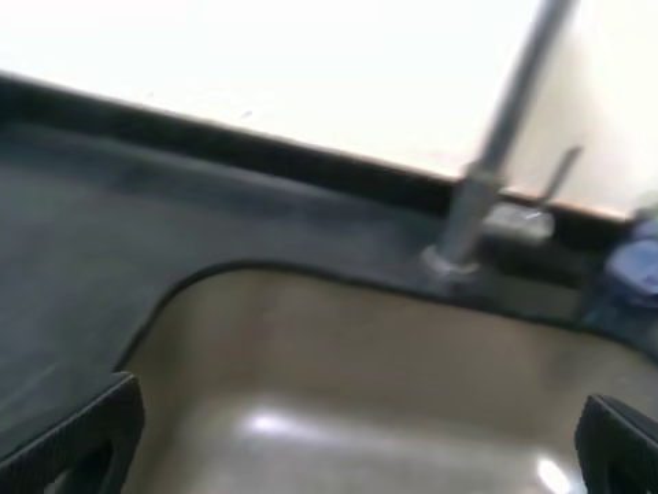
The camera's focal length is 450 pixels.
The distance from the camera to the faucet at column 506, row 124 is 34.4 cm.
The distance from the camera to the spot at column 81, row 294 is 29.3 cm.
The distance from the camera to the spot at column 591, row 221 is 47.5 cm.
